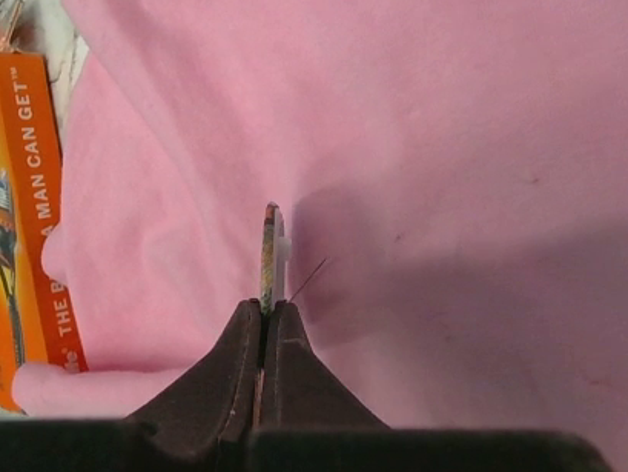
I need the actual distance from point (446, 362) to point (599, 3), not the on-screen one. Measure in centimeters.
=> 8.4
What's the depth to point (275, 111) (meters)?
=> 0.177
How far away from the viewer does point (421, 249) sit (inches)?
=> 5.8
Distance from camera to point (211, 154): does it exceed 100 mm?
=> Yep.
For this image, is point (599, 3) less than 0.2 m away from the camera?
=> Yep.
